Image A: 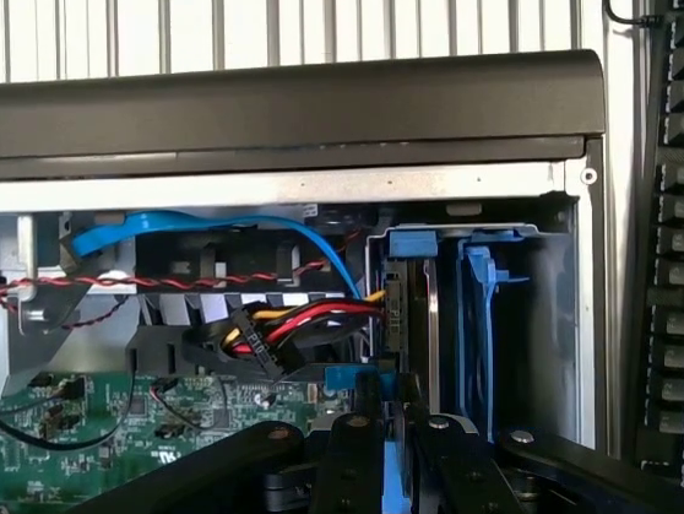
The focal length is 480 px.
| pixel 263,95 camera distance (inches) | 6.1 |
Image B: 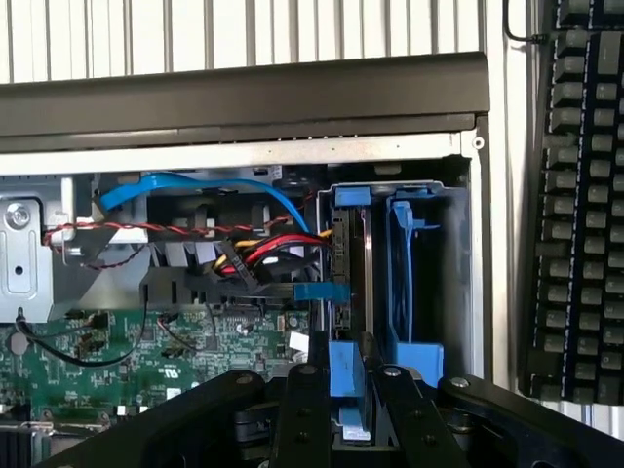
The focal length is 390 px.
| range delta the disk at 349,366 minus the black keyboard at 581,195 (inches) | -4.1 |
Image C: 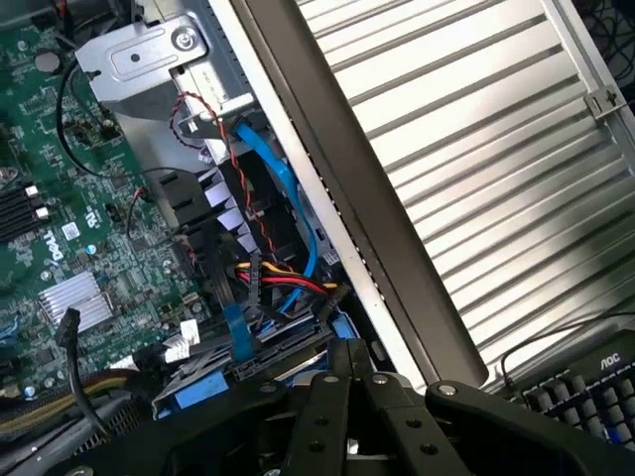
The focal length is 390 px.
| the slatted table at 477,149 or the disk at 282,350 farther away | slatted table |
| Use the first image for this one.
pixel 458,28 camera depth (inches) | 12.7 |
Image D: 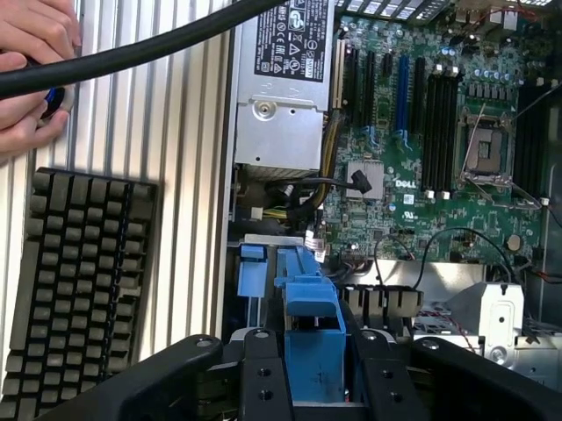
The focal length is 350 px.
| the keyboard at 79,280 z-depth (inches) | 14.2 |
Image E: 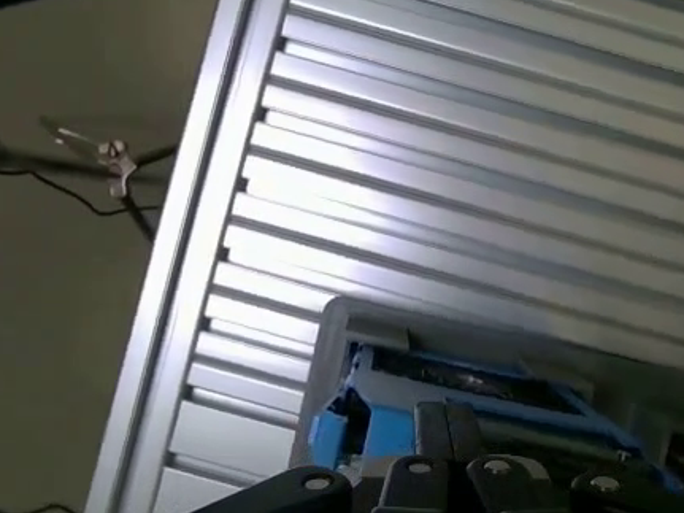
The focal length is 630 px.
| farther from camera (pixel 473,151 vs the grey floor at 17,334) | grey floor at 17,334 |
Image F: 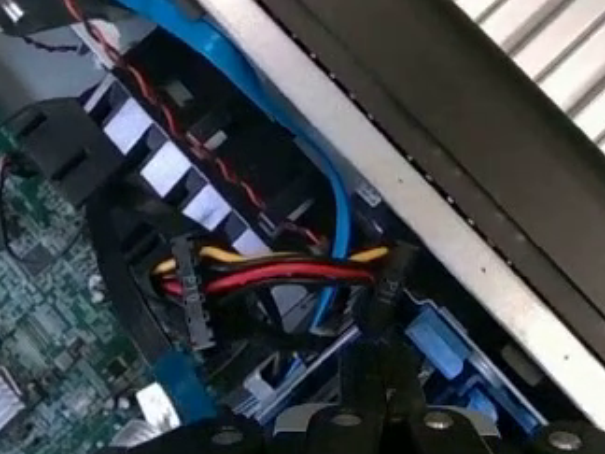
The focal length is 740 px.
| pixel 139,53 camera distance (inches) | 9.8 |
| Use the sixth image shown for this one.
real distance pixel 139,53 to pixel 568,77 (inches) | 8.2 |
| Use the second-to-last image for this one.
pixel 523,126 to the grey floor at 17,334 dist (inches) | 48.2 |
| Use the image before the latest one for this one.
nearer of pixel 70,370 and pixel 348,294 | pixel 348,294 |
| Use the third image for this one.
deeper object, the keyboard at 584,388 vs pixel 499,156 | pixel 499,156 |
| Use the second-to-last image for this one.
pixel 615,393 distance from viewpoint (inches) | 13.2 |
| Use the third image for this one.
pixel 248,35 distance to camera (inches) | 8.4 |
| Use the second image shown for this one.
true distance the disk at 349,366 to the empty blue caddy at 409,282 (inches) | 2.1 |
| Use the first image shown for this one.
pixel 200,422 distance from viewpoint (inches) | 12.6 |
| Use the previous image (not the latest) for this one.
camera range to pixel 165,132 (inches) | 48.9 |
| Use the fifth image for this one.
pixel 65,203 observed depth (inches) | 49.7 |
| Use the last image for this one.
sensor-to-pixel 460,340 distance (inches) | 7.4 |
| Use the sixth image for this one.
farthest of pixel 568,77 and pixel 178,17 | pixel 568,77 |
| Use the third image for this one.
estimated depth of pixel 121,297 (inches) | 13.1 |
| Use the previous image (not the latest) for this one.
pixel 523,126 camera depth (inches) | 13.2 |
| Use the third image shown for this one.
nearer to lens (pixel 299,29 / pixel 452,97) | pixel 299,29 |
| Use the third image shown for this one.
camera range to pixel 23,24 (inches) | 13.5 |
